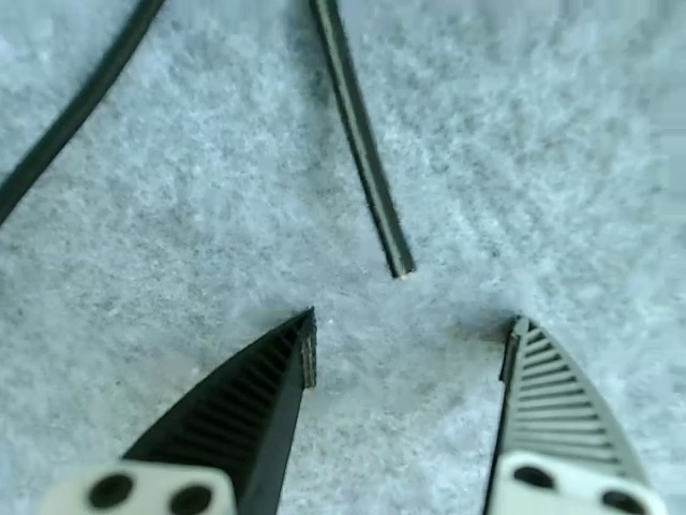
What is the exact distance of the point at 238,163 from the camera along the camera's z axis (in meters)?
0.103

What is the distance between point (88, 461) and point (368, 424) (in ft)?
0.297

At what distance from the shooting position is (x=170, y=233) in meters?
0.112

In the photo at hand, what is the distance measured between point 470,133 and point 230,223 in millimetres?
55

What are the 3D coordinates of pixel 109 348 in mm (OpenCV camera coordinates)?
(-62, 24, 130)

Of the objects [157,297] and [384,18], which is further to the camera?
[157,297]

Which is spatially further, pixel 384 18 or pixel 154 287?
pixel 154 287

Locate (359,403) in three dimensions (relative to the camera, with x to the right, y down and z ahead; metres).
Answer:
(0.005, 0.041, 0.137)

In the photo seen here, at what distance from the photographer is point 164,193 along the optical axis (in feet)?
0.351

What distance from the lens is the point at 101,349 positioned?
0.130 meters

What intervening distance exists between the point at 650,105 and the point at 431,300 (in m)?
0.060

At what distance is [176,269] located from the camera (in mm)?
117

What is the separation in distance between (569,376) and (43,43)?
122mm

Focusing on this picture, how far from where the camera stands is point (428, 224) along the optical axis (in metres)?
0.107

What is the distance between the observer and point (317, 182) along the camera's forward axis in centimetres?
10.4

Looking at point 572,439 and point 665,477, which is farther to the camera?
point 665,477

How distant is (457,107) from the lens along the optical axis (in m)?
0.095
